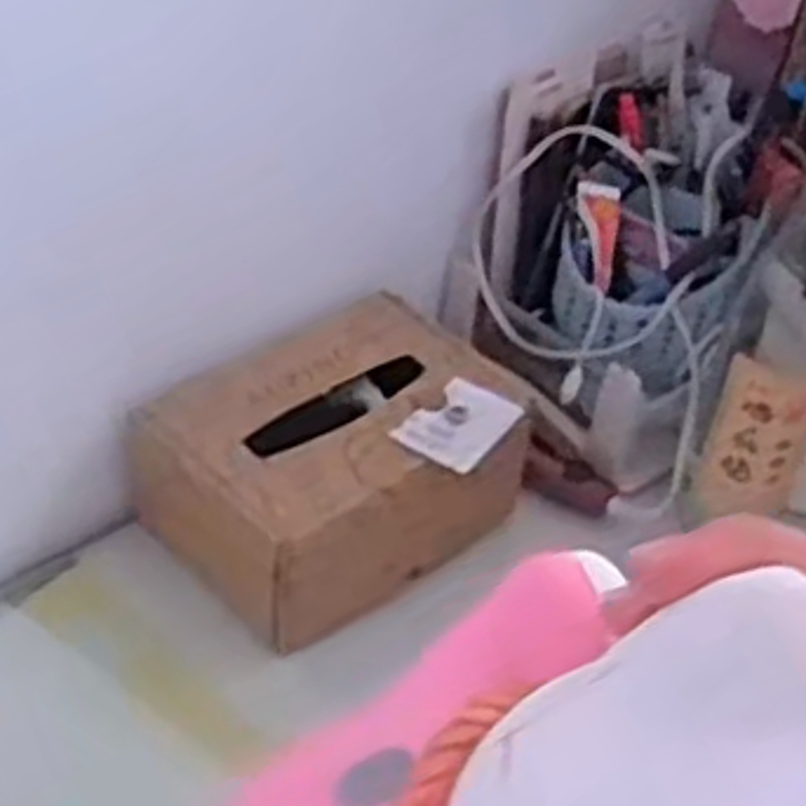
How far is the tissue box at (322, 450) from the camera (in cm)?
75.4
